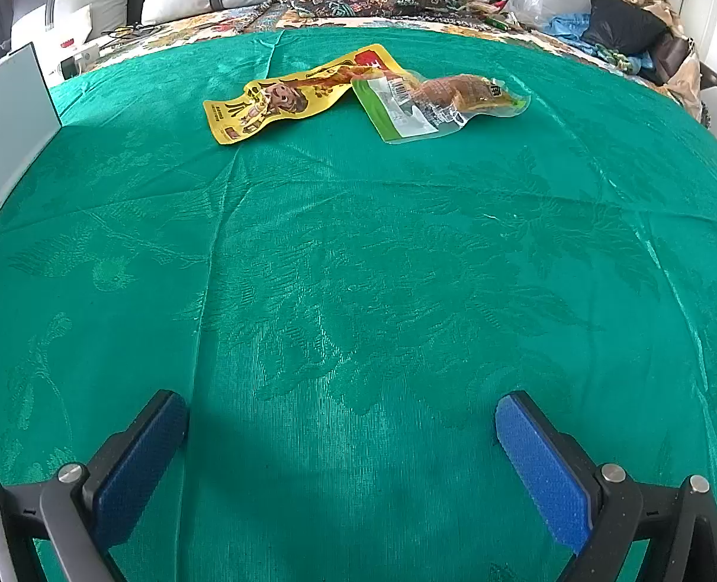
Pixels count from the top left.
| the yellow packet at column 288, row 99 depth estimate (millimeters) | 213 |
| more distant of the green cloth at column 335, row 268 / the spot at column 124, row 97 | spot at column 124, row 97 |
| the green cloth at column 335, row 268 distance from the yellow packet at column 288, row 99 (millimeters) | 140 |
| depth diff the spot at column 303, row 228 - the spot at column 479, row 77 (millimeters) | -62 |
